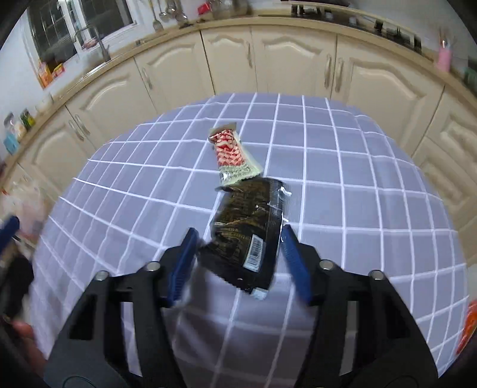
- width of the dark wrapper (cm): 4.6
- distance from camera to the dark wrapper (cm): 10.6
